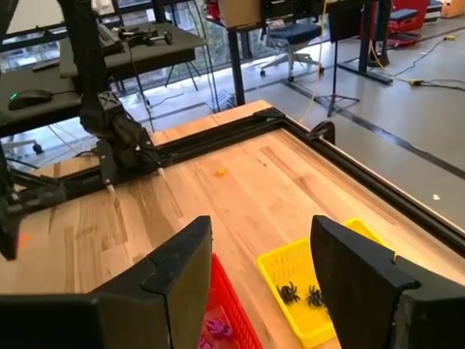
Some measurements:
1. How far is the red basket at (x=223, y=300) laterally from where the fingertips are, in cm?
Left: 2.8 centimetres.
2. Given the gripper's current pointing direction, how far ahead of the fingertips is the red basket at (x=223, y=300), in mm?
215 millimetres.
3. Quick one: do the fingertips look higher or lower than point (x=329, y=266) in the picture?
Higher.
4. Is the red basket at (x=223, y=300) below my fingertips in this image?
Yes.
